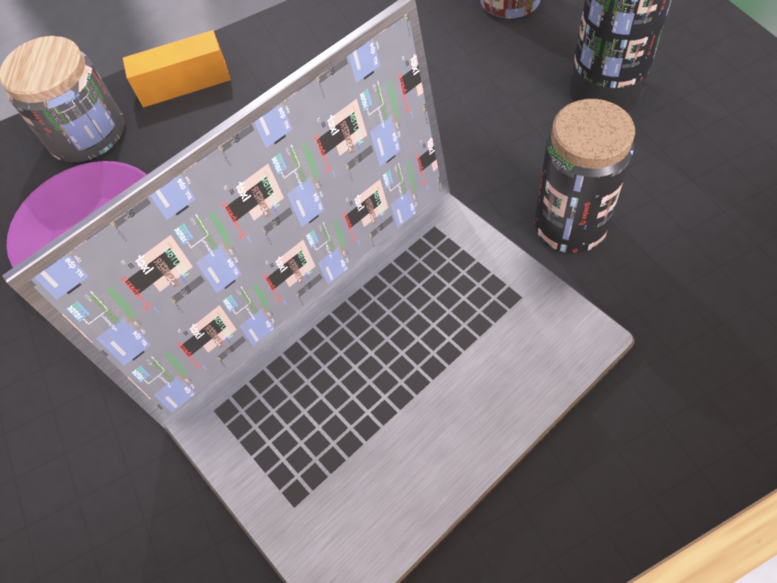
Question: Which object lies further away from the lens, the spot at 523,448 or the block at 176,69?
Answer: The block at 176,69 is further.

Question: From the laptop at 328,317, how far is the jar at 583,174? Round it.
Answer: I get 25 centimetres.

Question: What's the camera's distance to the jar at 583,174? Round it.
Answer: The jar at 583,174 sits about 54 centimetres away.

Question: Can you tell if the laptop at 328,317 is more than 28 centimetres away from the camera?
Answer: Yes

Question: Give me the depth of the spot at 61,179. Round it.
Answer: Close to 72 centimetres.

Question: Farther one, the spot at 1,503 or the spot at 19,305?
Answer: the spot at 19,305

